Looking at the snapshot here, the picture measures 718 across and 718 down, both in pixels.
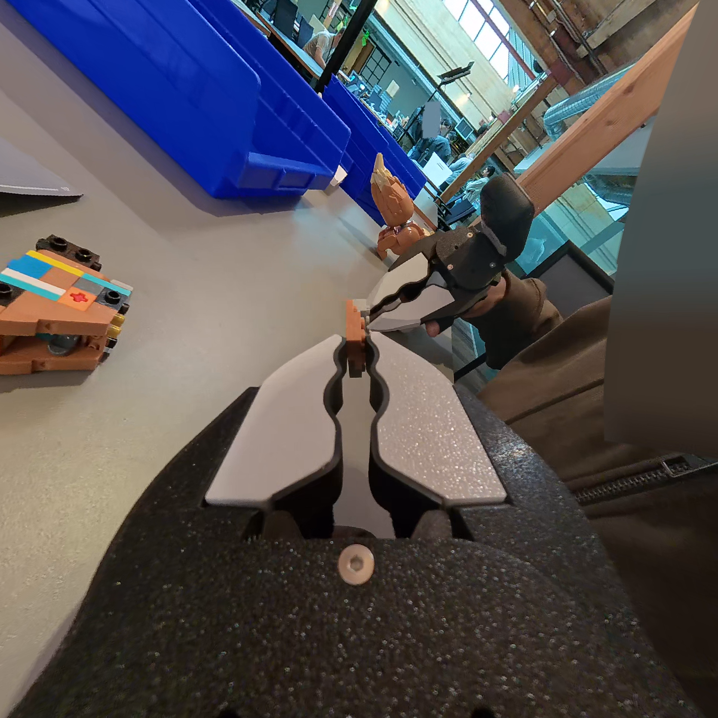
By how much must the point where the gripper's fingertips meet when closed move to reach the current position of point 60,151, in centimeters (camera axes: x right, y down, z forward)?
(-19.1, -12.4, 5.0)

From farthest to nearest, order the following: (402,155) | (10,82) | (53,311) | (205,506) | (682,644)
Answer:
(402,155) > (10,82) > (682,644) > (53,311) > (205,506)

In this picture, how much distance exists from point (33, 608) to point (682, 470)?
29.6 cm

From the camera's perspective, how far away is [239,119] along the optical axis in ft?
0.752

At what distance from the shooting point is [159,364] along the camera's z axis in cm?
15.4

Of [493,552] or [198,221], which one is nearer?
[493,552]

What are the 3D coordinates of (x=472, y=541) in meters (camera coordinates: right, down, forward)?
(0.021, 0.034, 0.056)

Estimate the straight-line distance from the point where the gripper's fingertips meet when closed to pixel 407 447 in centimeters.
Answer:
7.7

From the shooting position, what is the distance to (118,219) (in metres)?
0.192

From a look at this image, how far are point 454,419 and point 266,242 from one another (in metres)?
0.273

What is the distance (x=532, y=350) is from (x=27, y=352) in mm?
420

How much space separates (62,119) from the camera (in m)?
0.211

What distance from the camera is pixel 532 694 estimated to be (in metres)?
0.038

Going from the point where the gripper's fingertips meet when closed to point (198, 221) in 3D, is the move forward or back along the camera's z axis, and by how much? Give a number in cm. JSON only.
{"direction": "forward", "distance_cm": 9.9}

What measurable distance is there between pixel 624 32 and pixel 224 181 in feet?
18.763

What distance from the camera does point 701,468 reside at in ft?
0.554

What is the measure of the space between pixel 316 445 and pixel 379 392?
30mm

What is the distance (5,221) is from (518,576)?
242mm

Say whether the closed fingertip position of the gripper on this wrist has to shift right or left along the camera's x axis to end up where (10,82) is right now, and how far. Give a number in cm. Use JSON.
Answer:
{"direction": "left", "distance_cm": 23.1}

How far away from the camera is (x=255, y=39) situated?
1.207 feet

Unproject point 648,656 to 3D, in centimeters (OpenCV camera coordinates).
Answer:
(4.2, 4.3, 4.3)

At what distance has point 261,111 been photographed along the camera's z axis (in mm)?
398

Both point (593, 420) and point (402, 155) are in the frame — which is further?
point (402, 155)

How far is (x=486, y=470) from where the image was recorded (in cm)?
6.9

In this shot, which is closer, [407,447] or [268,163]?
[407,447]

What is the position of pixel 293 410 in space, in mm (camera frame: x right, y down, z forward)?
(-19, 15, 86)

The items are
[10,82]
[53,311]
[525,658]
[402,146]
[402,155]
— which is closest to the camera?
[525,658]
